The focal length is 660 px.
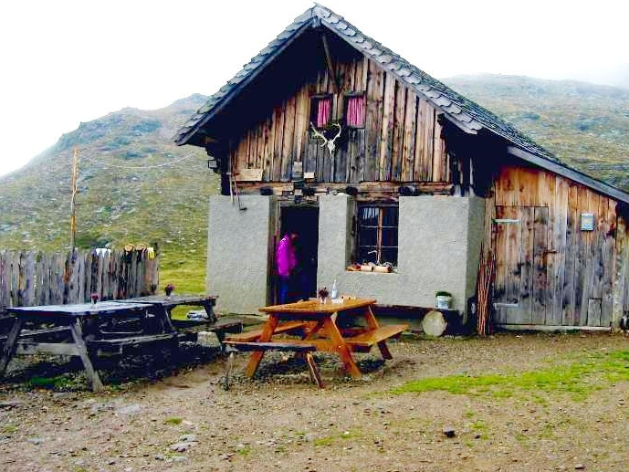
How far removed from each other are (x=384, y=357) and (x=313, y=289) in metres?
6.51

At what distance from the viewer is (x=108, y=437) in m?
6.47

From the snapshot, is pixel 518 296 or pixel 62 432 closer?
pixel 62 432

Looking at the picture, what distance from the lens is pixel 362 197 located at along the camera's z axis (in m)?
13.8

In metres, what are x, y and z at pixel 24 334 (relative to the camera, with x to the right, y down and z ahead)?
(-4.22, 1.43, 9.61)

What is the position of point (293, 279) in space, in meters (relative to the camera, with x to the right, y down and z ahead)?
(-0.51, 1.06, 15.99)

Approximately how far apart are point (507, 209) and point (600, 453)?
853 cm

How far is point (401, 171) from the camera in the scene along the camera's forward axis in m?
13.5

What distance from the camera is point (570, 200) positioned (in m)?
13.0

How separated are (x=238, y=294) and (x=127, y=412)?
7.22 metres

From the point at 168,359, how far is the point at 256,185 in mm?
5361

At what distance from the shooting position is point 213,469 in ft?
17.9

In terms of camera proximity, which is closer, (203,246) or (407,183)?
(407,183)

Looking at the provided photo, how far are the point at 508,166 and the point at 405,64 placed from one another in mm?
2998

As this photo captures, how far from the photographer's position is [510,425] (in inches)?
250

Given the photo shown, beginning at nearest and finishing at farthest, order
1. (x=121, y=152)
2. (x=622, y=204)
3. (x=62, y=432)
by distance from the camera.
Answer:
(x=62, y=432) < (x=622, y=204) < (x=121, y=152)

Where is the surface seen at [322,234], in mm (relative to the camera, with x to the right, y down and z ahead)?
(173, -39, 13828)

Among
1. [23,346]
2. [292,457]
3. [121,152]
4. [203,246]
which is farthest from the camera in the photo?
[121,152]

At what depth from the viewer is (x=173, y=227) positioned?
39.2 meters

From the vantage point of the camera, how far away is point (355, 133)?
13.9 m

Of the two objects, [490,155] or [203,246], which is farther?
[203,246]

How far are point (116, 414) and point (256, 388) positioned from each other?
185 centimetres

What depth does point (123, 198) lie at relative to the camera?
4598 centimetres
